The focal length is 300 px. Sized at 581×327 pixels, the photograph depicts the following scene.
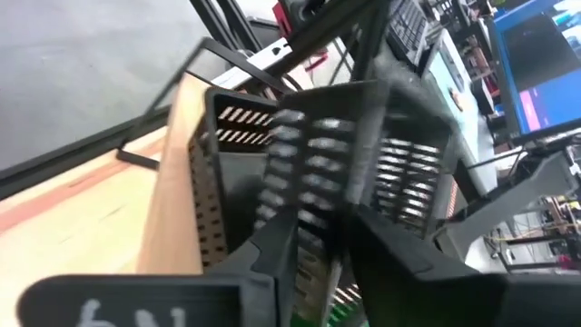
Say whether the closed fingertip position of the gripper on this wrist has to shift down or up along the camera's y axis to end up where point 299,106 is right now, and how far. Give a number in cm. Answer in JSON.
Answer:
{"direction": "up", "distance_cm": 4.1}

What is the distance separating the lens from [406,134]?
157 mm

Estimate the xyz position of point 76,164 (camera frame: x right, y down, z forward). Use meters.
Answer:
(-0.214, -0.001, 0.289)

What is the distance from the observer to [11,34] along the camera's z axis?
3.408 ft

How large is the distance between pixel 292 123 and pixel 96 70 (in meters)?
1.41

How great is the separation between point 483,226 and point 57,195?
56.7 cm

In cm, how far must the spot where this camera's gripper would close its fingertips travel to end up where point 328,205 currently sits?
1.3

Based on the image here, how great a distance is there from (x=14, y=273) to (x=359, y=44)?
41.0 cm

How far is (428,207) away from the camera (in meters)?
0.16

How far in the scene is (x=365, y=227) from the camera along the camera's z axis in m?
0.09

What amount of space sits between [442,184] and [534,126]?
573mm

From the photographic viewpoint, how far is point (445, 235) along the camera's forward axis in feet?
1.46

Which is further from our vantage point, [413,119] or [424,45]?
[424,45]

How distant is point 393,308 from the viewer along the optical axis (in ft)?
0.22

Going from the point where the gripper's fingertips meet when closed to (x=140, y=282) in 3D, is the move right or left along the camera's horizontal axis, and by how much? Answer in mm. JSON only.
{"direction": "left", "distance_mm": 28}

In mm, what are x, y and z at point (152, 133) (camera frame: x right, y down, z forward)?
(-169, -38, 353)

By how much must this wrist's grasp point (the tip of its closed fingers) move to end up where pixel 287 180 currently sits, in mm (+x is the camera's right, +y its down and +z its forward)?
(-13, -13, 3)

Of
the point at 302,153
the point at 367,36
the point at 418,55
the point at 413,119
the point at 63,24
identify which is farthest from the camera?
the point at 63,24

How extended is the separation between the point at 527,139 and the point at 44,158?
742 mm

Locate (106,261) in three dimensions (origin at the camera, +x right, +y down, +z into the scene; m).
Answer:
(-0.180, 0.092, 0.281)

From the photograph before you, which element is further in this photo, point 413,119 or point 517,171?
point 517,171

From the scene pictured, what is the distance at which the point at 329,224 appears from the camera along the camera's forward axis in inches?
3.81

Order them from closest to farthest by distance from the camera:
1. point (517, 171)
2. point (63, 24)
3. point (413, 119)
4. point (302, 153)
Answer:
1. point (302, 153)
2. point (413, 119)
3. point (517, 171)
4. point (63, 24)

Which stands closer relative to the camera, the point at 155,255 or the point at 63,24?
the point at 155,255

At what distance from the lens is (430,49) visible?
899 millimetres

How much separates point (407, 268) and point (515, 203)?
21.35 inches

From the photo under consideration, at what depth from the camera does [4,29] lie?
3.382 feet
